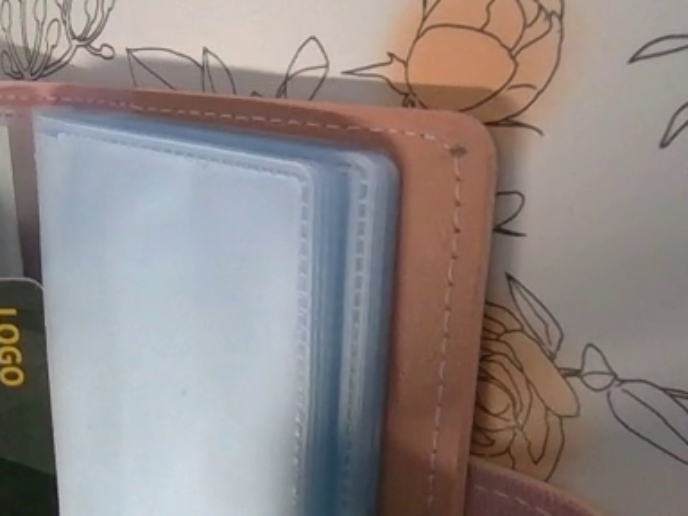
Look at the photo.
(1) Tell me how far into the scene the spot at pixel [292, 504] sits, measured from the camera. (Unit: inches) Format: JSON
Solution: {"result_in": 4}
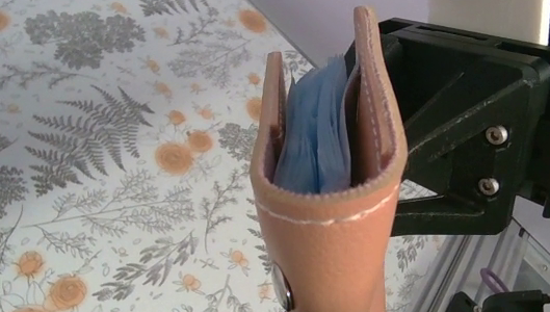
(2) Tell me how far into the scene the spot at pixel [447, 202] sits, measured from the camera. (Unit: inches) Format: JSON
Solution: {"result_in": 7}
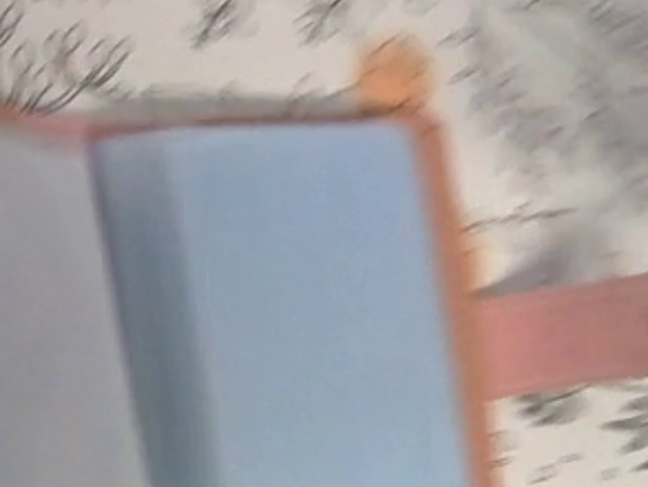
(3) Tell me how far into the scene the spot at pixel [281, 465] sits, measured from the camera. (Unit: inches) Format: JSON
Solution: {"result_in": 7}
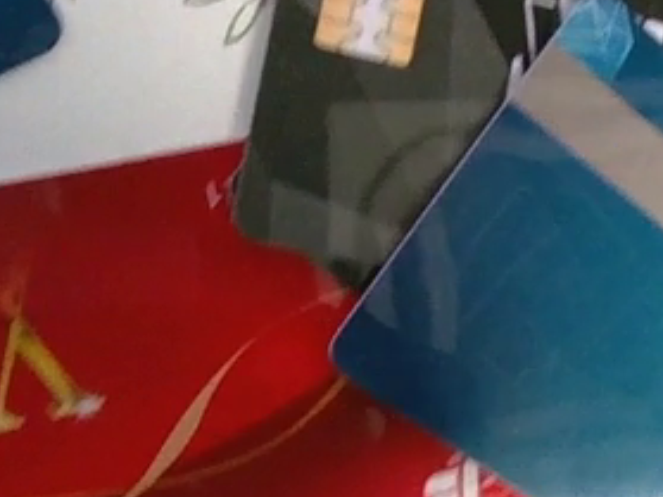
(4) Tell me how far into the scene the spot at pixel [34, 272] sits, measured from the camera. (Unit: inches) Format: JSON
Solution: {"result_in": 4}
